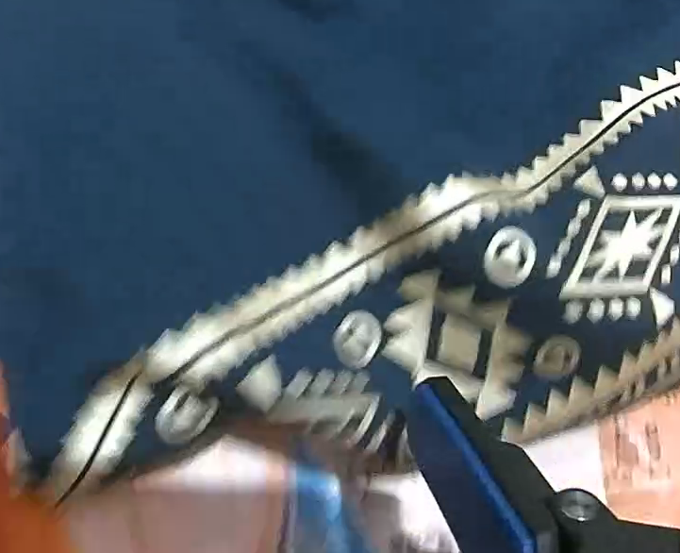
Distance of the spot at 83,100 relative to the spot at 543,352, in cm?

Roughly 13.5cm.

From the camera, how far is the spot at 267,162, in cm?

Approximately 14.2cm.

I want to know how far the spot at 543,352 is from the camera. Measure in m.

Maybe 0.146m.

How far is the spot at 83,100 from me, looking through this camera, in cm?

Its depth is about 13.0cm.

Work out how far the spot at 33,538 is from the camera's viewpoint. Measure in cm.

Close to 11.3cm.

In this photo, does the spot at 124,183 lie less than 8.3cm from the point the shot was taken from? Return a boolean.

False

